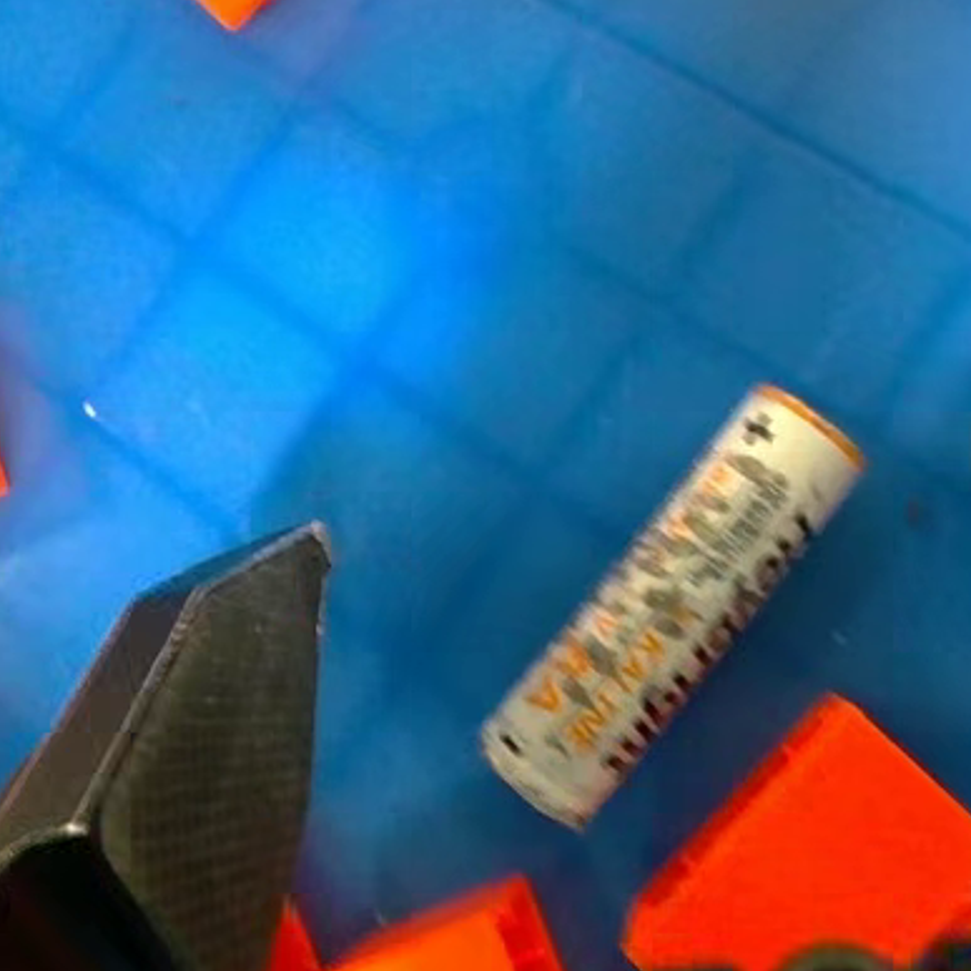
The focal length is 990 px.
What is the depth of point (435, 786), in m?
0.12
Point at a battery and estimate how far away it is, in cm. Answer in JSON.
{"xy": [668, 603], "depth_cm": 10.3}
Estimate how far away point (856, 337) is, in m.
0.12
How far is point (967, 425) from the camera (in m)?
0.11
